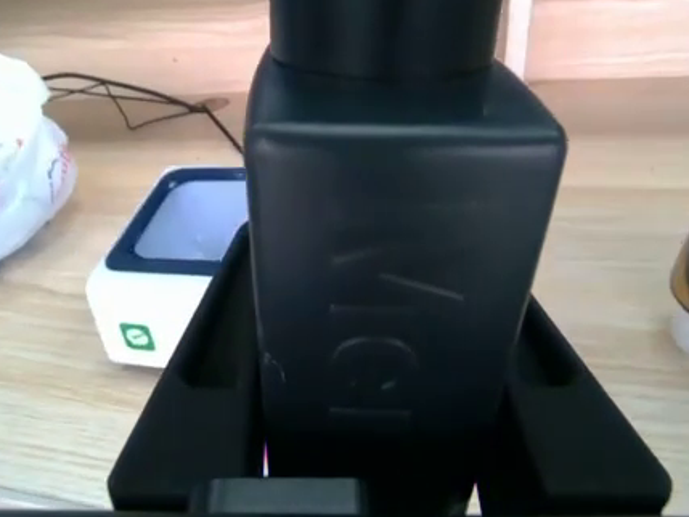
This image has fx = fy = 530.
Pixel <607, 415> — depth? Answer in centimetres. 8 cm.
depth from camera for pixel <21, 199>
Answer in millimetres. 372 mm.
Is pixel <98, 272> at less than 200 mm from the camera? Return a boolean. False
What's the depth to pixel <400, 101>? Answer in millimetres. 59 mm.
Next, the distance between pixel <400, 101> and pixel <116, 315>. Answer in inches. 10 in.
